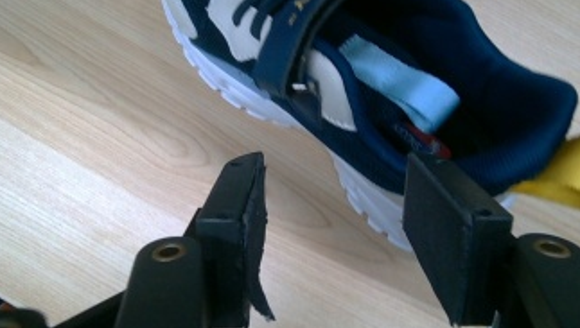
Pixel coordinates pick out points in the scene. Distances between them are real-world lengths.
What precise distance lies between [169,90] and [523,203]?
0.693 ft

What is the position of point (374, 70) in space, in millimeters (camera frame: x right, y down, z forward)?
(36, -40, 165)

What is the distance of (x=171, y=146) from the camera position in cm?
22.4

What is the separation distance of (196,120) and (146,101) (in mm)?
32

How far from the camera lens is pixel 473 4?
0.23 meters

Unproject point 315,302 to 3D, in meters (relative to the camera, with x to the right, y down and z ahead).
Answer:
(0.014, 0.074, 0.211)

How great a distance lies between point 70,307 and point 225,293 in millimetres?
182

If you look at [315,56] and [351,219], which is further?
[351,219]

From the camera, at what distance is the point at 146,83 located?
0.23 metres

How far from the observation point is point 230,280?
0.08 metres

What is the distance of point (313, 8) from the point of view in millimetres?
128

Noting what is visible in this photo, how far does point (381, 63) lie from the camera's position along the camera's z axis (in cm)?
16.7

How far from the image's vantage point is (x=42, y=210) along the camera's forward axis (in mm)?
222

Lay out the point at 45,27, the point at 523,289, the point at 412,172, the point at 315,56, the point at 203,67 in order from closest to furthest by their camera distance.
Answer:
the point at 523,289
the point at 412,172
the point at 315,56
the point at 203,67
the point at 45,27

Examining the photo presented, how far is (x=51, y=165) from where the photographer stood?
22.5 centimetres

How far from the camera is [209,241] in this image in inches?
2.92

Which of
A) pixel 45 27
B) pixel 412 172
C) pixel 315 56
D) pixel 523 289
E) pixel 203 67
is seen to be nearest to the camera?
pixel 523 289

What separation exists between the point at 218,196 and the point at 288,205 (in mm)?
137

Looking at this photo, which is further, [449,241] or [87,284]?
[87,284]

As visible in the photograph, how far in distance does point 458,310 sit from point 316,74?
0.289 feet

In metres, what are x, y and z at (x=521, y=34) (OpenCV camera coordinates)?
(0.139, -0.078, 0.226)

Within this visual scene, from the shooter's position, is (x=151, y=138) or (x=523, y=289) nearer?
(x=523, y=289)
